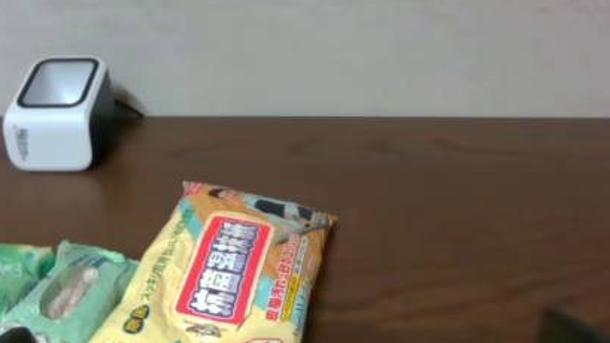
Q: Is distance camera to the point at 582,290 smaller than 80 centimeters?
A: yes
Q: What's the straight distance from the point at 582,290 over to the point at 324,96 in cm?
A: 34.9 centimeters
Q: Estimate the camera's range to the point at 324,96. Use cm.
A: 59.7 centimeters
Q: how far away is the point at 260,52 from the camera in this shot
Use cm.
A: 56.9 centimeters
Q: Say how far the point at 260,52 is from the point at 467,20. Use cm.
A: 23.6 centimeters
Q: What's the as-the-crow-flies distance from the point at 351,181 to the point at 503,297 in cm?
A: 18.1 centimeters
